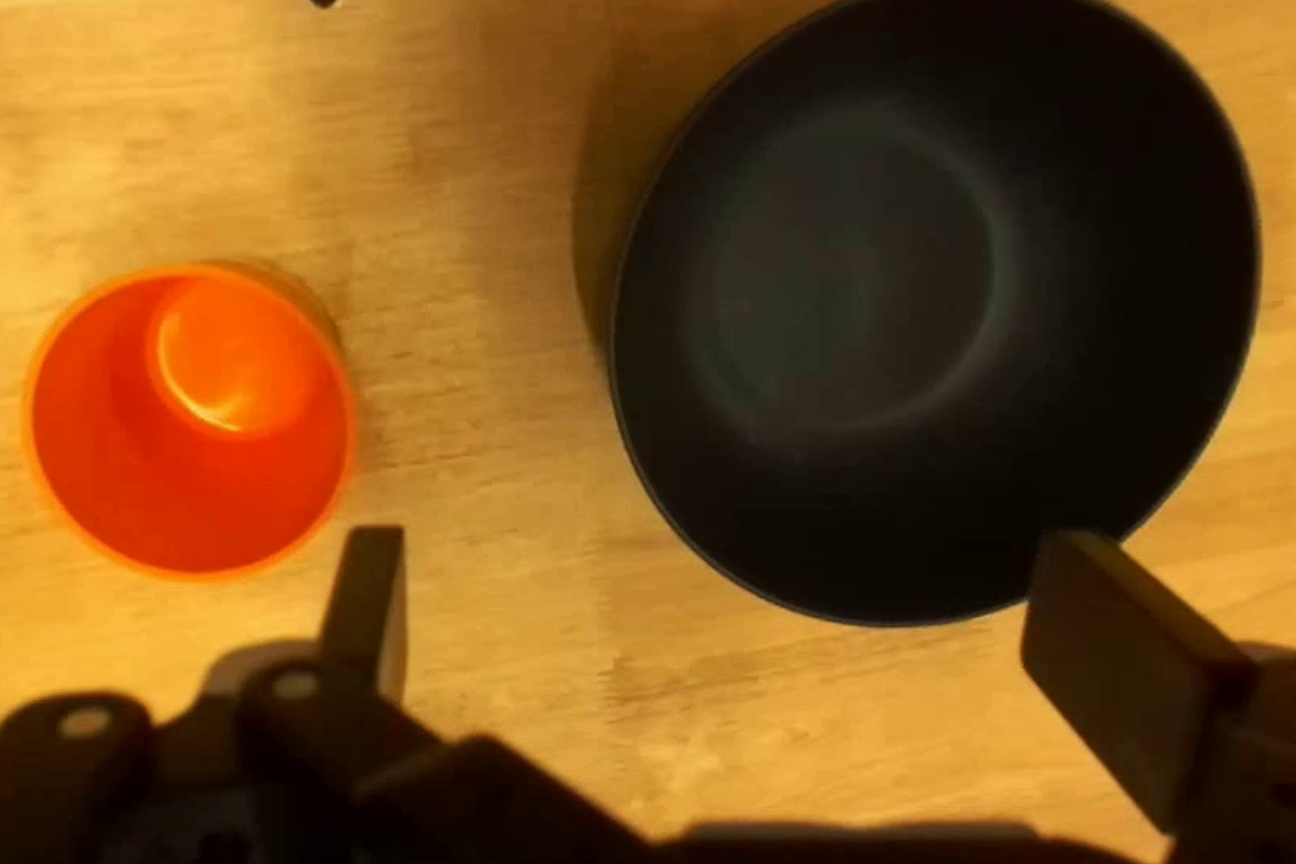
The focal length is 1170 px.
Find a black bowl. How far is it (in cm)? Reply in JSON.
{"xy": [936, 285], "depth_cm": 36.1}
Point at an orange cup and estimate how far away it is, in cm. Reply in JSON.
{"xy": [193, 420], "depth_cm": 36.0}
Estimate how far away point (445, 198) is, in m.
0.347
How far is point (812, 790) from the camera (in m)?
0.416
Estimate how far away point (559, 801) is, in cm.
9.0
